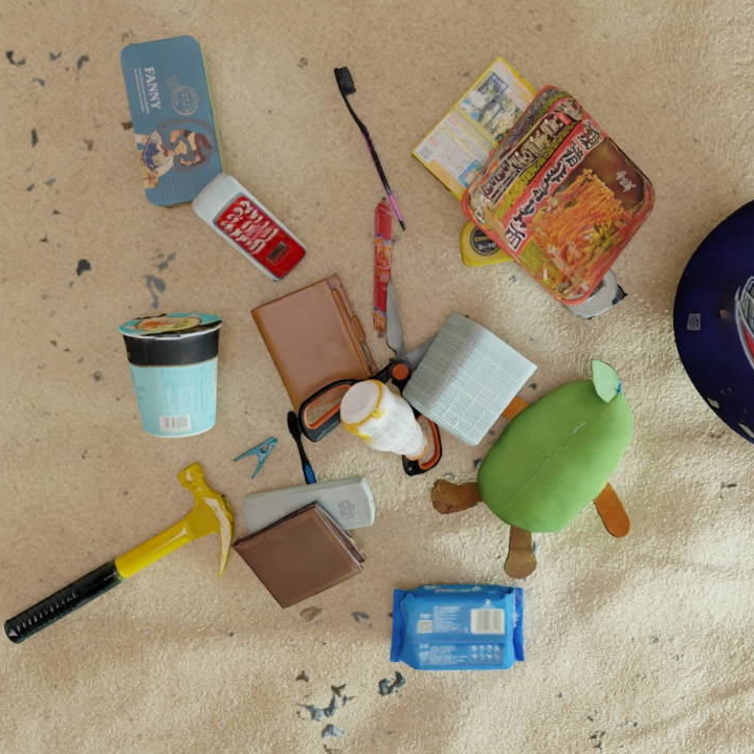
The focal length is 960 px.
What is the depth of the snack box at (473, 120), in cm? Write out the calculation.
Edges: (523, 78), (434, 176)
Physical span across the line of sight: about 14.4 cm
Apparent span = sqrt((523 - 434)^2 + (176 - 78)^2) = 132 px
Distance = focal length * physical span / apparent span = 960 * 14.4 / 132 = 104.7 cm
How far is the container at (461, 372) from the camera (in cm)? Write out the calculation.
Edges: (497, 336), (435, 423)
Physical span across the line of sight: about 11.5 cm
Apparent span = sqrt((497 - 435)^2 + (423 - 336)^2) = 107 px
Distance = focal length * physical span / apparent span = 960 * 11.5 / 107 = 103.2 cm
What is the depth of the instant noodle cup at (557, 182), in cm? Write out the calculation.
Edges: (502, 139), (622, 252)
Physical span across the line of sight: about 17.3 cm
Apparent span = sqrt((622 - 502)^2 + (252 - 139)^2) = 165 px
Distance = focal length * physical span / apparent span = 960 * 17.3 / 165 = 100.7 cm
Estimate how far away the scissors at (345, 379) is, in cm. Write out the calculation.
Edges: (336, 275), (406, 468)
Physical span across the line of sight: about 22.8 cm
Apparent span = sqrt((406 - 336)^2 + (468 - 275)^2) = 205 px
Distance = focal length * physical span / apparent span = 960 * 22.8 / 205 = 106.8 cm
